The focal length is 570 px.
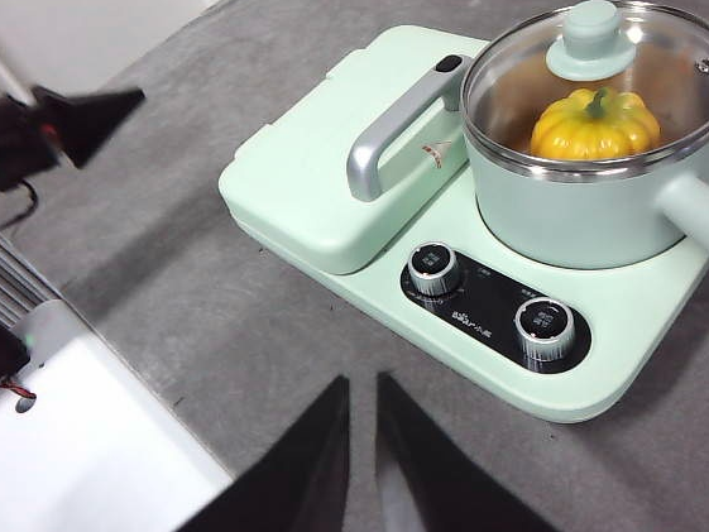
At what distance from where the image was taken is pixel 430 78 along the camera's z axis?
42.2 cm

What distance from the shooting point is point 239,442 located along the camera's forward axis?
16.81 inches

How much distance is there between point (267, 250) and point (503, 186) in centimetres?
26.5

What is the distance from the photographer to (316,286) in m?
0.499

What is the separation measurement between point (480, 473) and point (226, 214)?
0.539 metres

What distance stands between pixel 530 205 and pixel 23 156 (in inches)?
14.00

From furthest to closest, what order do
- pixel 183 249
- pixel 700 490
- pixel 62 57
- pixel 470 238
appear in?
pixel 62 57, pixel 183 249, pixel 470 238, pixel 700 490

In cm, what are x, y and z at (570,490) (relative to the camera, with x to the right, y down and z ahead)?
(12.9, 13.5, 34.4)

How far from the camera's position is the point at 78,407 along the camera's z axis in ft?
1.602

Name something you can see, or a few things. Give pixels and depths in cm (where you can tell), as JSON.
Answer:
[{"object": "yellow-orange pumpkin", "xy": [593, 124], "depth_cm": 37.0}, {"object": "glass lid", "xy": [660, 62]}, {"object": "chrome handle", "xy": [388, 133], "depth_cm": 40.2}, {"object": "white panel", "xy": [86, 463], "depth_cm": 45.1}, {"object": "small steamer", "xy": [578, 215], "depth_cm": 33.0}]

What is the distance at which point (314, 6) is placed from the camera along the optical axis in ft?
2.696

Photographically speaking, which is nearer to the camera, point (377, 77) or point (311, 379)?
point (311, 379)

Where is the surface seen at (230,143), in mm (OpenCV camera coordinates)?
(-145, -144, 670)

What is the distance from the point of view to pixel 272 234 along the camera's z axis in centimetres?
45.4

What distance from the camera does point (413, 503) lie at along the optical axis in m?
0.078

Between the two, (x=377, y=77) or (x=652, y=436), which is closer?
(x=652, y=436)

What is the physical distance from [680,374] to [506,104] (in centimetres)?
21.0

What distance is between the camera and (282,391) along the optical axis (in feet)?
1.456
